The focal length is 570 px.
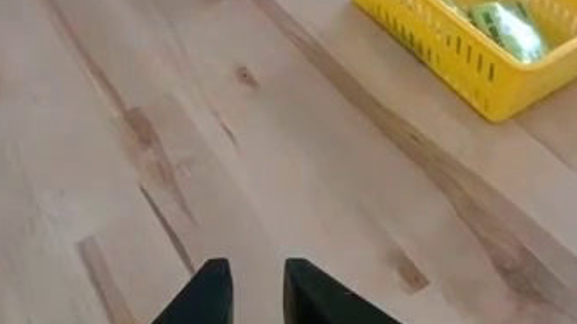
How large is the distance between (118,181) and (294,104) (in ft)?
0.345

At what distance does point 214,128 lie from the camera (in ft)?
1.024

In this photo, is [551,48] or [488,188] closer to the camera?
[488,188]

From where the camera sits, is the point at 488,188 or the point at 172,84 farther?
the point at 172,84

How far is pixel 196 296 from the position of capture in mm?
85

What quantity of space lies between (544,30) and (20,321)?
316 millimetres

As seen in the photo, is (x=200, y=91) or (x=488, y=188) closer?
(x=488, y=188)

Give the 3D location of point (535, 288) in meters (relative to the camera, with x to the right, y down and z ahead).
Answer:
(0.102, 0.053, 0.249)

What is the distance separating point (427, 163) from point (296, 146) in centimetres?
6.5

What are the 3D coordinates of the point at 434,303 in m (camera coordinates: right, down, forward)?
(0.061, 0.061, 0.248)

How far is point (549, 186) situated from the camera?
277 millimetres

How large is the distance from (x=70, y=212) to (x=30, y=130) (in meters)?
0.070

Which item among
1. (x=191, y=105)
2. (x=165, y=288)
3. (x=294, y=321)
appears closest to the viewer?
(x=294, y=321)

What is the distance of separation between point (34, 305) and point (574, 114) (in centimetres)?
28.1

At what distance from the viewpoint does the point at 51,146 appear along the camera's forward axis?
315 mm

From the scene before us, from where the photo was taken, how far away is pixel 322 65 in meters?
0.333

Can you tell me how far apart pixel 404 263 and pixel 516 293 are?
0.046m

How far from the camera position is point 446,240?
0.867ft

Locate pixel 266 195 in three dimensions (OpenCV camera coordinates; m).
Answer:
(-0.012, 0.017, 0.286)

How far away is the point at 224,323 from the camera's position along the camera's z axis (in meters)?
0.077

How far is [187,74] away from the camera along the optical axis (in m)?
0.338

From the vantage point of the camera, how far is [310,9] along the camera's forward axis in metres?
0.360

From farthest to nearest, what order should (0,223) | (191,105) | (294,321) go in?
(191,105) → (0,223) → (294,321)
